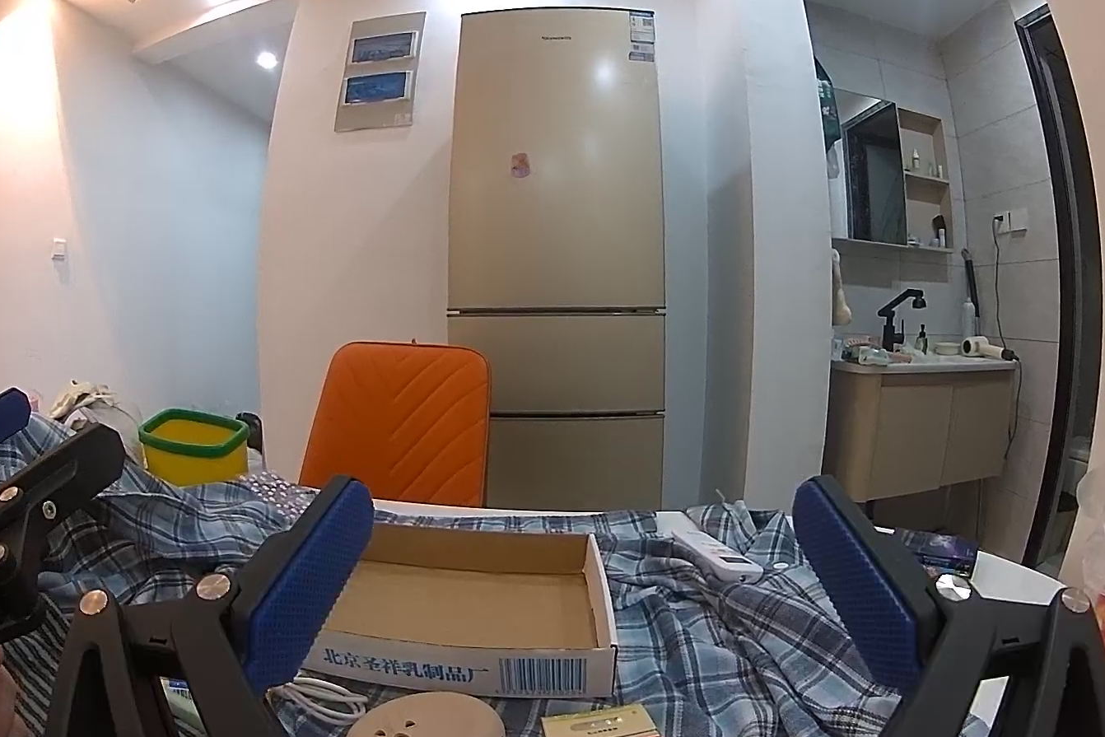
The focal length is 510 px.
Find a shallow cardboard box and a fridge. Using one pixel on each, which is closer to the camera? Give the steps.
Shallow cardboard box: at (491, 613), depth ≈ 34.1 cm
Fridge: at (554, 238), depth ≈ 118.4 cm
Compare the depths: 34.1 < 118.4
Answer: shallow cardboard box
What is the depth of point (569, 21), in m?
1.164
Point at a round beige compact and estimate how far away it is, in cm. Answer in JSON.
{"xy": [399, 733], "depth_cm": 17.8}
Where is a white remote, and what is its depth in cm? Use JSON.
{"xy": [719, 558], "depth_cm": 37.6}
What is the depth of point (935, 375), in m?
1.273
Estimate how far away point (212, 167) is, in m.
2.557
